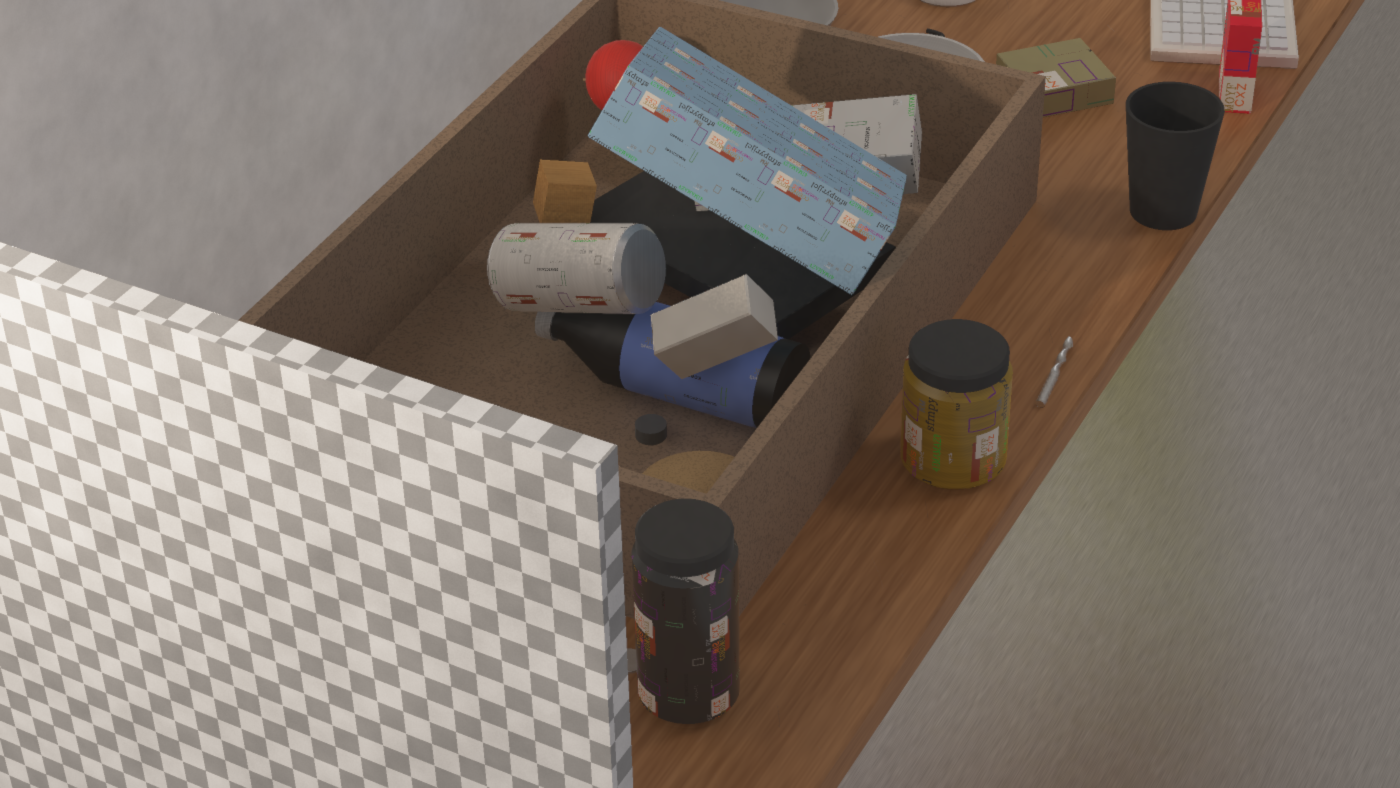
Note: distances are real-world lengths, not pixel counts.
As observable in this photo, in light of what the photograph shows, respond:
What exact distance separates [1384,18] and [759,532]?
243.2cm

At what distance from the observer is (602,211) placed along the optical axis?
6.756 feet

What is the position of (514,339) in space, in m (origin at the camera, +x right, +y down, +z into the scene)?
(-0.145, -0.042, 2.017)

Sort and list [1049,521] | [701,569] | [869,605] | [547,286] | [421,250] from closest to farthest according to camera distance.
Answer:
[701,569], [869,605], [547,286], [421,250], [1049,521]

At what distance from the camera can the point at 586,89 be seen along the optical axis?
2.226m

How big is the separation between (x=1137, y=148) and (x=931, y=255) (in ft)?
0.815

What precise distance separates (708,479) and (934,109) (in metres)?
0.445

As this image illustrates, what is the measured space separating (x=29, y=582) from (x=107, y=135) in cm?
71.4

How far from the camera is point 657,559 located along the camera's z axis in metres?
1.600

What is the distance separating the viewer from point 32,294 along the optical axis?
1.308m

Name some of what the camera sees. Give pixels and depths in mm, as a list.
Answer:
- block (714, 327): 1835 mm
- jar (956, 404): 1813 mm

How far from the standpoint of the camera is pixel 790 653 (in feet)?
5.698

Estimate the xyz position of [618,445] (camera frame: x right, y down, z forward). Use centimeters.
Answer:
(-6.0, 3.8, 191.1)

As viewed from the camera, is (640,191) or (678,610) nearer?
(678,610)

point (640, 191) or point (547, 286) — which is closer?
point (547, 286)

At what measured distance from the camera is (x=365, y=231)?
1948mm

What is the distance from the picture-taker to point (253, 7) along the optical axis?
222.3cm

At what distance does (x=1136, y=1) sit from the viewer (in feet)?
7.961
